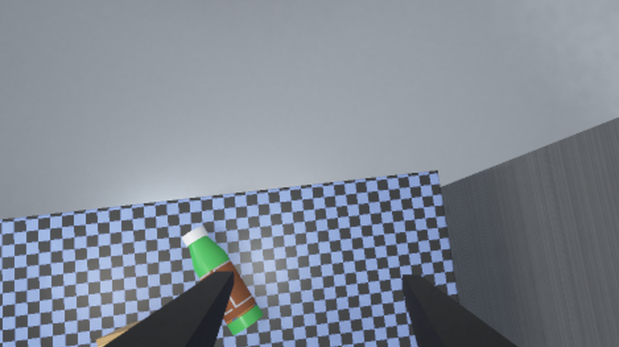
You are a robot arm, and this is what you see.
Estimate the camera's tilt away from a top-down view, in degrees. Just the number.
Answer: 9
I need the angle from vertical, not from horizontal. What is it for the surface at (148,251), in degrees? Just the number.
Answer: 90
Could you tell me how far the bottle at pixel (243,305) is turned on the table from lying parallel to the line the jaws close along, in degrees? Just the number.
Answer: 56
